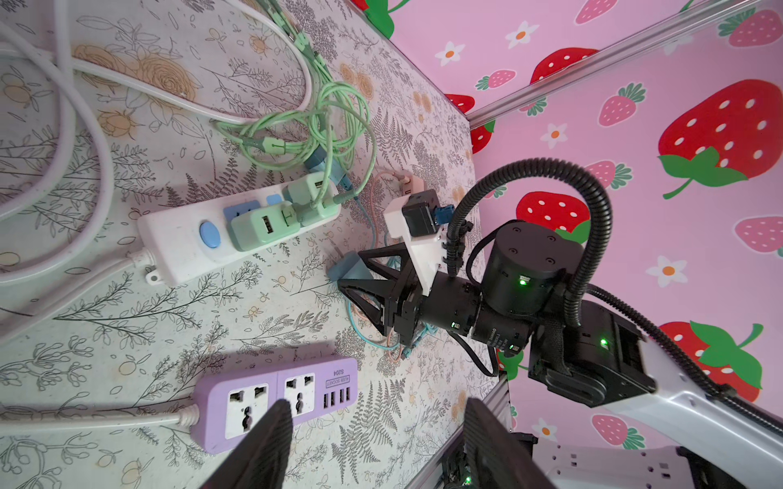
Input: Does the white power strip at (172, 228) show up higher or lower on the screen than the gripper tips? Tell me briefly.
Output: In the picture, the white power strip at (172, 228) appears higher than the gripper tips.
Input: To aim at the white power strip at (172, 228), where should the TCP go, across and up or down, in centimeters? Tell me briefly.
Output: Just 15.2 centimeters left and 1.4 centimeters up.
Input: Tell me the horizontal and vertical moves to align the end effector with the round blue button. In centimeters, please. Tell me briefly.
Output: About 13.5 centimeters left and 0.3 centimeters up.
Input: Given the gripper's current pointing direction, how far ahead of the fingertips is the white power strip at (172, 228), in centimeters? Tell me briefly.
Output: About 12.3 centimeters, forward only.
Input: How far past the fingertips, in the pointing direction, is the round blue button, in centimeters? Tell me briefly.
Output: Approx. 13.6 centimeters.
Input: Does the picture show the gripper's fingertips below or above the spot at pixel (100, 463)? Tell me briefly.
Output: In the picture, the gripper's fingertips are above the spot at pixel (100, 463).
